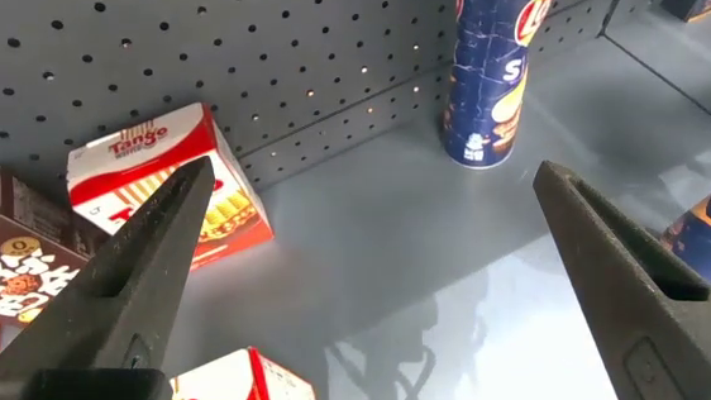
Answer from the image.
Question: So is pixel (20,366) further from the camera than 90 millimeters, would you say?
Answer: nope

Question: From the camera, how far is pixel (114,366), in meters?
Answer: about 0.067 meters

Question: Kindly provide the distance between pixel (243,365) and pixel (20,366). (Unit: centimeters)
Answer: about 14.3 centimeters

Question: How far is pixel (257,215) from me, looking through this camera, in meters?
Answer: about 0.341 meters

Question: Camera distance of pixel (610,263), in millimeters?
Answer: about 90 millimeters

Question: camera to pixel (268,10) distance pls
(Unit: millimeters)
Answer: about 265 millimeters

